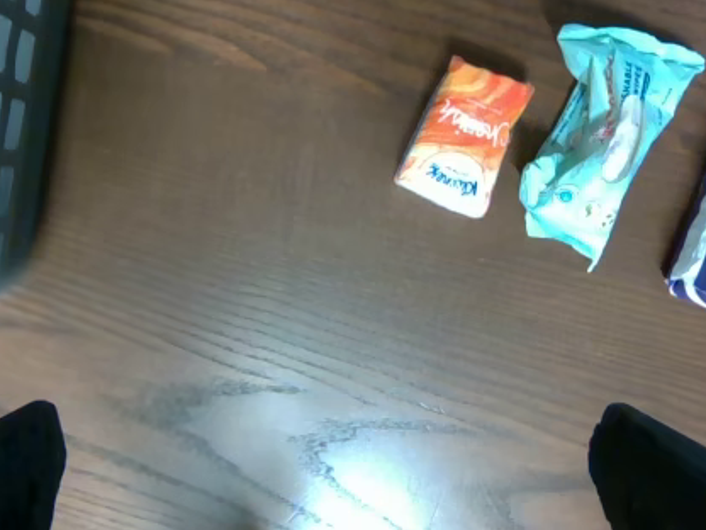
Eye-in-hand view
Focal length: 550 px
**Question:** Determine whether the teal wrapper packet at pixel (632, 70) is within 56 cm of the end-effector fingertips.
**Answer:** yes

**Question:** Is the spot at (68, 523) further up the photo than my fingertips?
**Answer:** No.

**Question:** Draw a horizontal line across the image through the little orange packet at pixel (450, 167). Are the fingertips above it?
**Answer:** No.

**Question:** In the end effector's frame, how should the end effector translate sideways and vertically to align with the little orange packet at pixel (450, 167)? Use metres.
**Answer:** To center the little orange packet at pixel (450, 167) on the tool axis, the gripper moves 0.065 m right and 0.020 m down.

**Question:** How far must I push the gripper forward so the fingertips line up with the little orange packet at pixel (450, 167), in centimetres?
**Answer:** Approx. 20.3 cm.

